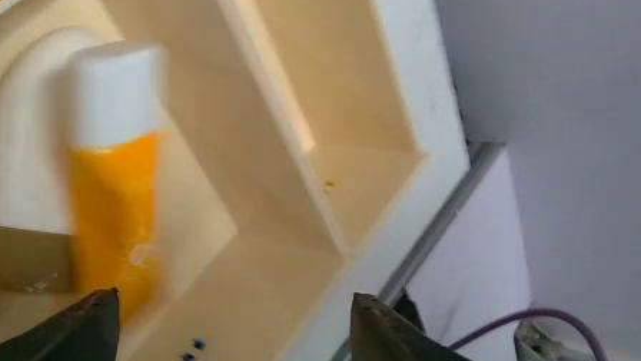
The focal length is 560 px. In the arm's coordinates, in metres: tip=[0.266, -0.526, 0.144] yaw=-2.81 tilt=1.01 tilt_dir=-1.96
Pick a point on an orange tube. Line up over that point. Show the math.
Orange tube: pixel (113, 199)
Spot straight below the gripper: (86, 259)
Offset right in the picture ≈ 0.001 m
Offset up in the picture ≈ 0.023 m
Picture right, in the arm's axes = (cos(yaw), sin(yaw)) = (cos(-2.81), sin(-2.81)) = (-0.946, -0.326)
Picture up, in the arm's axes = (-sin(yaw), cos(yaw)) = (0.326, -0.946)
Move = offset right · picture right + offset up · picture up = 0.001 · (-0.946, -0.326) + 0.023 · (0.326, -0.946) = (0.007, -0.022) m
New position = tip + move = (0.266, -0.526) + (0.007, -0.022) = (0.273, -0.548) m
Distance to move = √(0.007² + (-0.022)²) = 0.023 m
Lined up to begin with (within 0.02 m)? 0.023 ≥ 0.02, so no
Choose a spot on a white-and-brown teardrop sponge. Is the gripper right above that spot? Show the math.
White-and-brown teardrop sponge: pixel (16, 185)
Spot straight below the gripper: (86, 259)
Offset right in the picture ≈ -0.018 m
Offset up in the picture ≈ 0.027 m
Picture right, in the arm's axes = (cos(yaw), sin(yaw)) = (cos(-2.81), sin(-2.81)) = (-0.946, -0.326)
Picture up, in the arm's axes = (-sin(yaw), cos(yaw)) = (0.326, -0.946)
Move = offset right · picture right + offset up · picture up = -0.018 · (-0.946, -0.326) + 0.027 · (0.326, -0.946) = (0.026, -0.020) m
New position = tip + move = (0.266, -0.526) + (0.026, -0.020) = (0.292, -0.546) m
Distance to move = √(0.026² + (-0.020)²) = 0.033 m
Lined up (within 0.02 m)? 0.033 ≥ 0.02, so no
